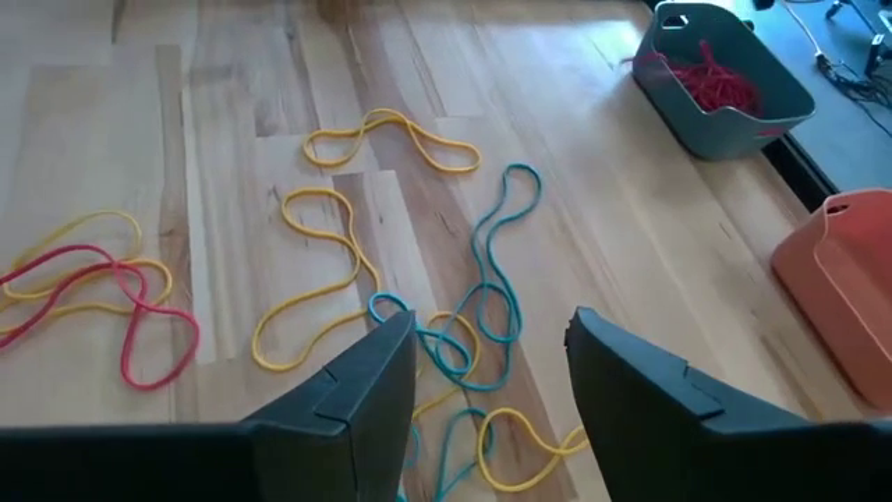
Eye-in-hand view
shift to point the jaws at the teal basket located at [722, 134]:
Right 212 mm, up 15 mm.
